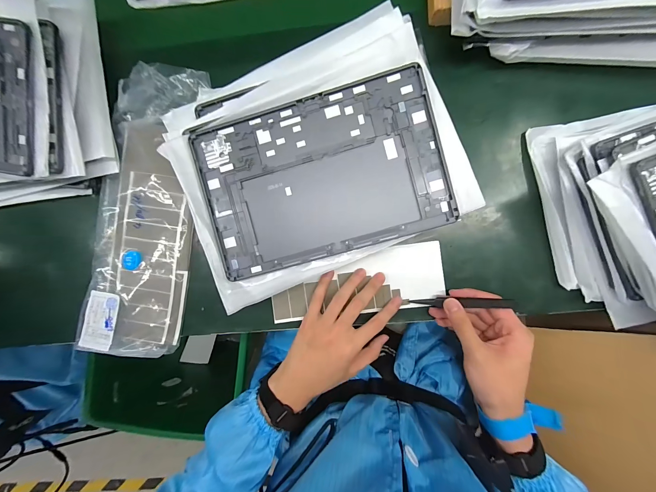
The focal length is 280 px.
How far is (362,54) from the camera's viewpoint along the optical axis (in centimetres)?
28.4

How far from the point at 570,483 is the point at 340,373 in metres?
0.251

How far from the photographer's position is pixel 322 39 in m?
0.289

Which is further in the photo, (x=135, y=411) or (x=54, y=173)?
(x=135, y=411)

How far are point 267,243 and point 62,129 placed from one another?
282 mm

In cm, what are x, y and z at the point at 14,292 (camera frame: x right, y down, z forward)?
(-54.9, 8.1, 48.3)

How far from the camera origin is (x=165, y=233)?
357 mm

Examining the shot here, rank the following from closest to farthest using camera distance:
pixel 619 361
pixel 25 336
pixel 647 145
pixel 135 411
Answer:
1. pixel 647 145
2. pixel 619 361
3. pixel 25 336
4. pixel 135 411

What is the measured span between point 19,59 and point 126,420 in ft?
2.176

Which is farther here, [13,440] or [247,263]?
[13,440]

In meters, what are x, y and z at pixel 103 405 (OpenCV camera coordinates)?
(-0.445, 0.315, 0.546)

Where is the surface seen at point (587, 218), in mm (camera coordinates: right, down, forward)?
(293, -31, 311)

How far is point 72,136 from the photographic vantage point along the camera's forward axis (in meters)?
0.329

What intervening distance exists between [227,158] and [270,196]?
64 mm

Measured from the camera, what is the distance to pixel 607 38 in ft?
1.024

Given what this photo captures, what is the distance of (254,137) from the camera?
0.299 metres

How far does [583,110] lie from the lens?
1.133ft

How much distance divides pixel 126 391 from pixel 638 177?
0.896 metres

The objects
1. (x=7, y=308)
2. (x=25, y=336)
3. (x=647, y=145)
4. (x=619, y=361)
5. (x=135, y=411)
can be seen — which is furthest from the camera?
(x=135, y=411)

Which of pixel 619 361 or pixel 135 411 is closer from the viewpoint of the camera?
pixel 619 361

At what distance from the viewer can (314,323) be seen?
0.335 m

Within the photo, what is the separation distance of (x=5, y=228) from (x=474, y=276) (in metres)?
0.706

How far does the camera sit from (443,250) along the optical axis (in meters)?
0.344
